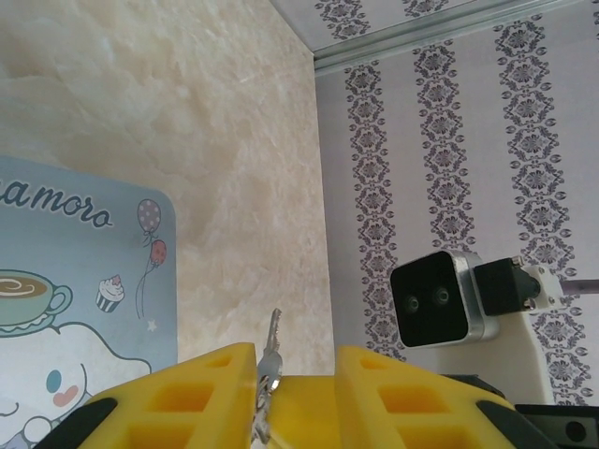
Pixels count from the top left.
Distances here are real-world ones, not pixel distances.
the spot at pixel (526, 262) distance from the spot at pixel (78, 184)	25.3 inches
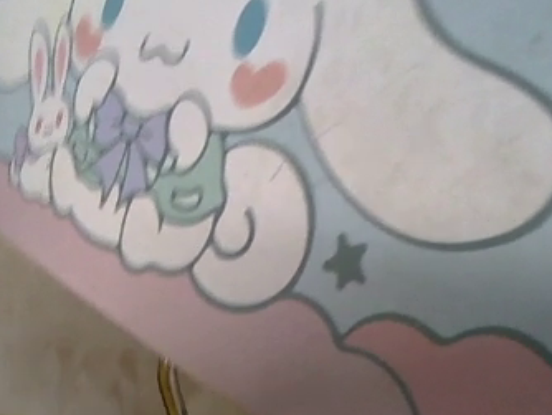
the spot at pixel (268, 321) distance from the spot at pixel (475, 219)	1.0 inches
